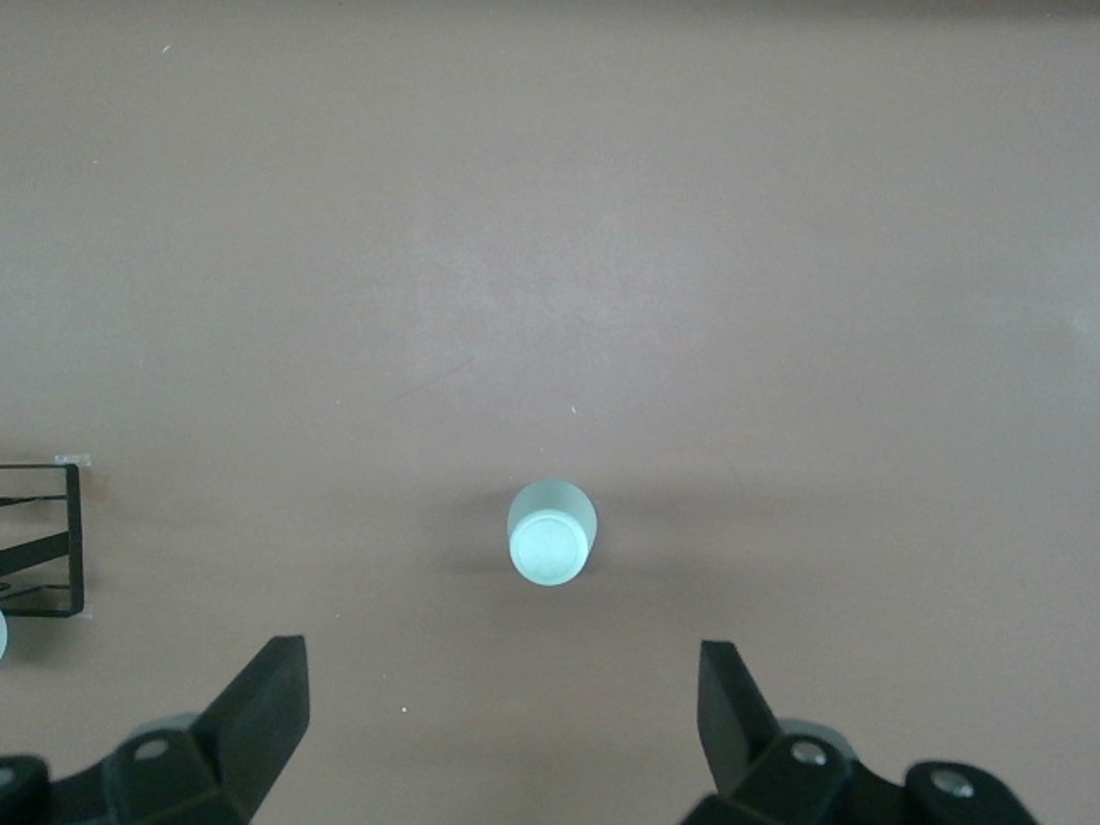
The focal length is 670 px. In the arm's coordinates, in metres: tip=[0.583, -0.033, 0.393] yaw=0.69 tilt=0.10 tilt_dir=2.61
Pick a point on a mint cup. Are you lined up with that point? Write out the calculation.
Mint cup: pixel (552, 516)
Spot straight below the gripper: (553, 474)
Offset right in the image ≈ 0.001 m
Offset up in the image ≈ -0.020 m
Image right, in the arm's axes = (cos(yaw), sin(yaw)) = (cos(0.69), sin(0.69)) = (0.771, 0.637)
Image up, in the arm's axes = (-sin(yaw), cos(yaw)) = (-0.637, 0.771)
Move = offset right · image right + offset up · image up = 0.001 · (0.771, 0.637) + (-0.020) · (-0.637, 0.771) = (0.014, -0.015) m
Target = tip + move = (0.583, -0.033) + (0.014, -0.015) = (0.597, -0.048) m
Length of the move = √(0.014² + (-0.015)²) = 0.021 m
Lined up (within 0.02 m)? 0.021 ≥ 0.02, so no
